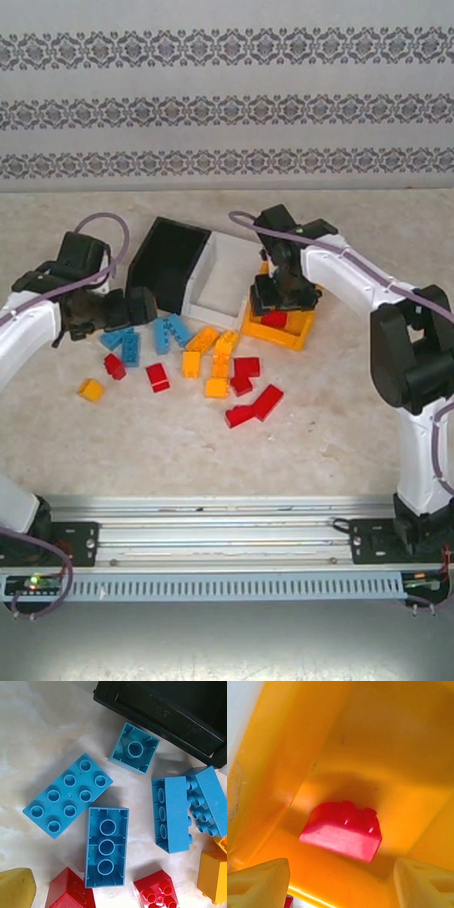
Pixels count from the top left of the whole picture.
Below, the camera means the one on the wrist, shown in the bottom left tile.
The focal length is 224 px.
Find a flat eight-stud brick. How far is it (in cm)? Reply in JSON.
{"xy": [67, 795], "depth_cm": 16.8}
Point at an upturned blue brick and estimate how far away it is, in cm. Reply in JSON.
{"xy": [106, 846], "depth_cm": 18.1}
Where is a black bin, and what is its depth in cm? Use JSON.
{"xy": [204, 702], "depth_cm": 21.7}
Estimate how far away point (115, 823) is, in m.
0.18
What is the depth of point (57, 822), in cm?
16.3
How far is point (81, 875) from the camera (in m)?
0.19
